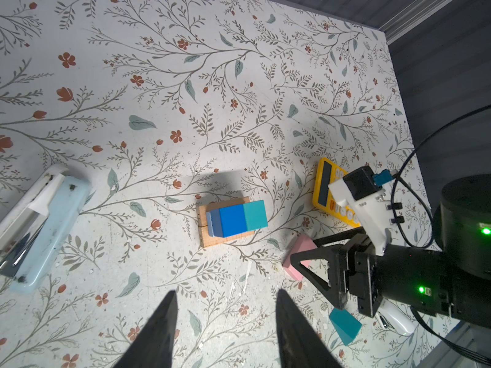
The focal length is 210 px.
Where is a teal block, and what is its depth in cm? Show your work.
Pixel: (255, 213)
Edge pixels: (252, 202), (258, 228)
Span in the image = sqrt((258 - 252)**2 + (228 - 202)**2) = 27 px
Real span ~ 2.9 cm
Depth = focal length * real span / span in the image = 210 * 2.9 / 27 = 22.6 cm
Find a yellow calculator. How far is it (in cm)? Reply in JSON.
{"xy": [331, 171], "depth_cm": 36.5}
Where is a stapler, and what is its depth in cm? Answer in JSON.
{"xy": [20, 248], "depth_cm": 17.9}
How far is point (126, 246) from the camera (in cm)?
23.5
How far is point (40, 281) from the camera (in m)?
0.186
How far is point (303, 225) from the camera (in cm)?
34.3
